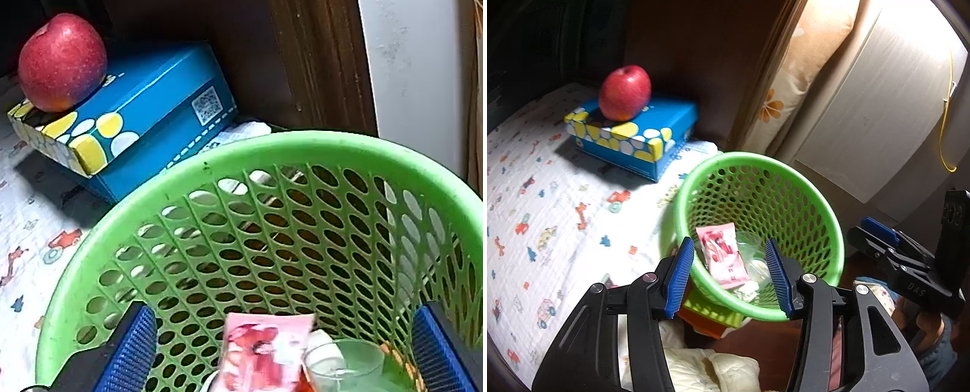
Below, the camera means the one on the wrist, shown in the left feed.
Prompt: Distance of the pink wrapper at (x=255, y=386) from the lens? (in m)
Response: Depth: 0.330 metres.

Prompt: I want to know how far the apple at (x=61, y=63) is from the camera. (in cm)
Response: Estimated at 36.1 centimetres.

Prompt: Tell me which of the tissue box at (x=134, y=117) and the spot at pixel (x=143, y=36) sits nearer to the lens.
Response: The tissue box at (x=134, y=117) is nearer.

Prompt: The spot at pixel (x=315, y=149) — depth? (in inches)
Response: Roughly 12.1 inches from the viewpoint.

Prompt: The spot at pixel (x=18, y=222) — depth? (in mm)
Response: About 455 millimetres.

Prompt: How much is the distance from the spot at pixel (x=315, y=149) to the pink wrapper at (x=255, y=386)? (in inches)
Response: Around 7.3 inches, point to point.

